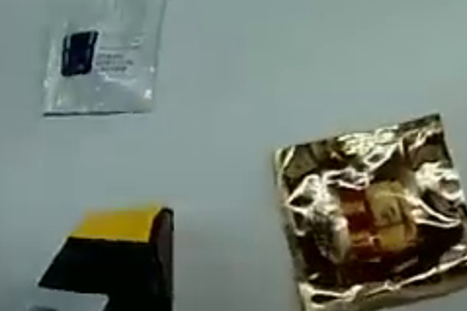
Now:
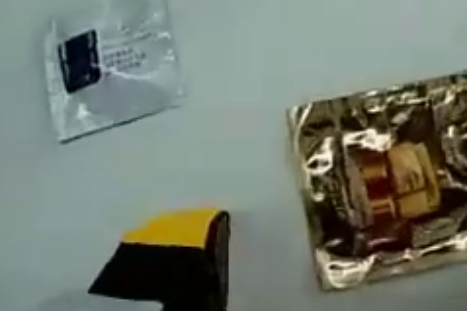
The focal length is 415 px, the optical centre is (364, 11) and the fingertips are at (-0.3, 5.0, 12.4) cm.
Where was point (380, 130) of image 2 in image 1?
[357, 168]
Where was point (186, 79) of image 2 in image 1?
[160, 90]
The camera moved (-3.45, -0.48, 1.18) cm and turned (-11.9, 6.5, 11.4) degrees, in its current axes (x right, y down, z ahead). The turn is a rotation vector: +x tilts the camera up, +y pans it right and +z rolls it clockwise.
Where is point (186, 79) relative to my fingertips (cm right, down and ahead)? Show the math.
In image 1: (160, 90)
Lens distortion: too large to triangulate
Depth by eye ~ 14.0 cm
Right of the camera ~ -6.5 cm
Down from the camera ~ 2.5 cm
Offset = (right, down, depth) - fingertips = (-6.5, 2.5, 14.0) - (-0.3, 5.0, 12.4) = (-6.2, -2.5, 1.6) cm
Between the fingers? no
